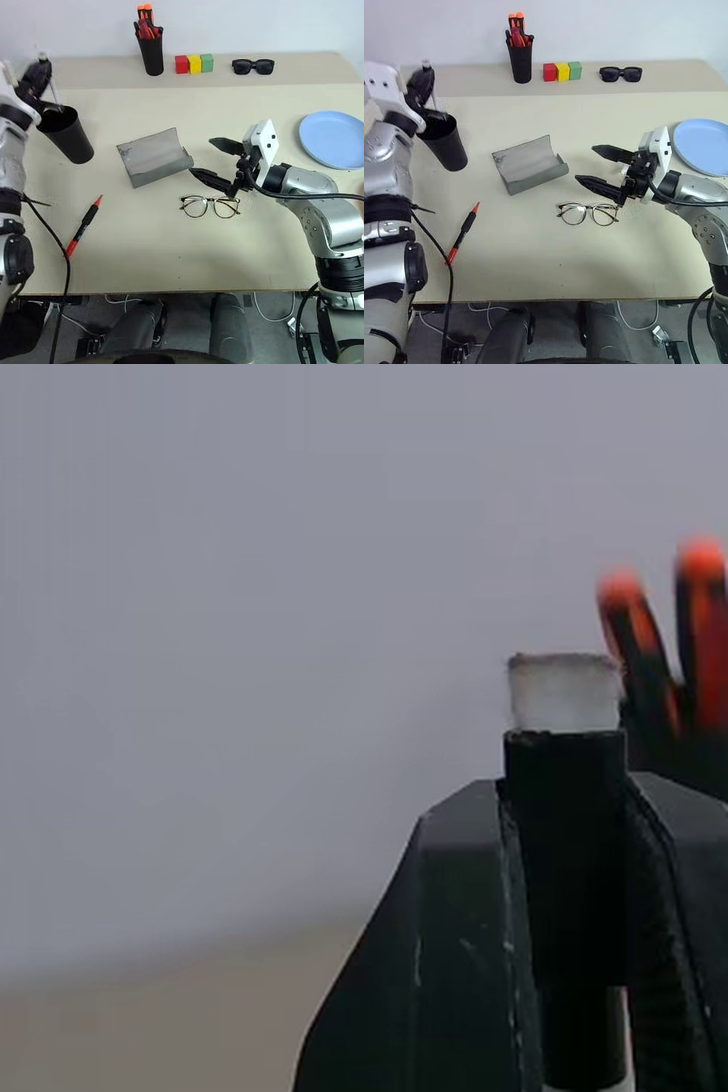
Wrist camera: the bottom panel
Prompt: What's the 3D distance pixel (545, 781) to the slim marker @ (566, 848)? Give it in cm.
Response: 0.6 cm

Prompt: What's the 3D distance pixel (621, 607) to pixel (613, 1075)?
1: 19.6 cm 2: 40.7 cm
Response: 2: 40.7 cm

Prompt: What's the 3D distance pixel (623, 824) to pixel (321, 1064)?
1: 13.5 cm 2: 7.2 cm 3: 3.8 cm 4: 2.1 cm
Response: 3: 3.8 cm

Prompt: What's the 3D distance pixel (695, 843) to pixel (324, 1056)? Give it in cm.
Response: 3.3 cm

